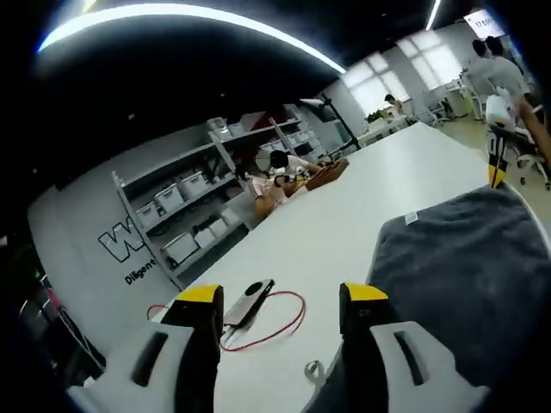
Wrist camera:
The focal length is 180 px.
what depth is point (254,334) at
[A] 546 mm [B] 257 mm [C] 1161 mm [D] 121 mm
B

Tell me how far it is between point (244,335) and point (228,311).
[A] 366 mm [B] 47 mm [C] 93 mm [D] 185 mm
C

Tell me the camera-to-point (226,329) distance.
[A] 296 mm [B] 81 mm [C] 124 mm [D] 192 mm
A

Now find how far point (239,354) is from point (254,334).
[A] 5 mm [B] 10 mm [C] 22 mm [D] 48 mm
D

